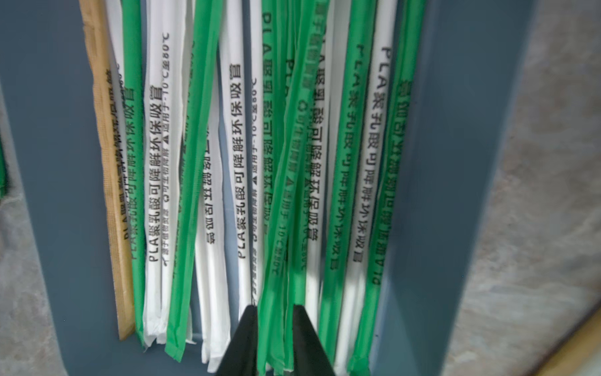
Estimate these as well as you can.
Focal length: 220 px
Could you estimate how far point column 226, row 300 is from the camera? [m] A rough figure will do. 0.13 m
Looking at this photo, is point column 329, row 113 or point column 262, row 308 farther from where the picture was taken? point column 262, row 308
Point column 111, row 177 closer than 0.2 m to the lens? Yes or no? yes
